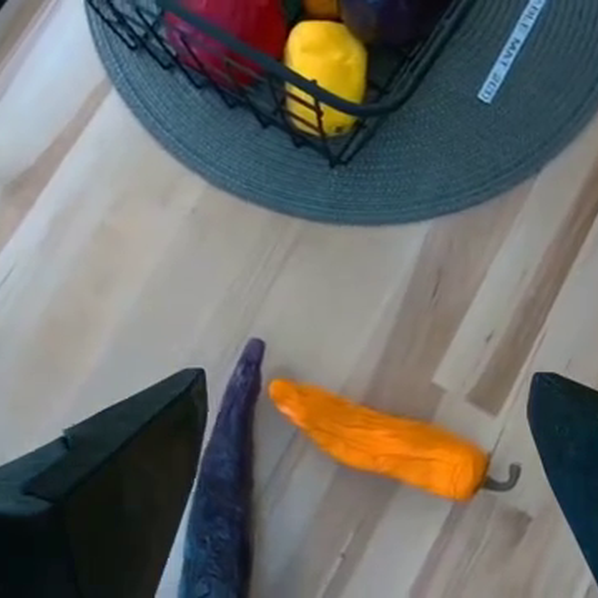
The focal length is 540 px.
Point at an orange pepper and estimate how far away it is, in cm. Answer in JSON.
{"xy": [376, 439], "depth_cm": 28.8}
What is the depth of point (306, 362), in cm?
31.7
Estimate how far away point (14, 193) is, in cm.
33.1
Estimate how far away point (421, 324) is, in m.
0.321
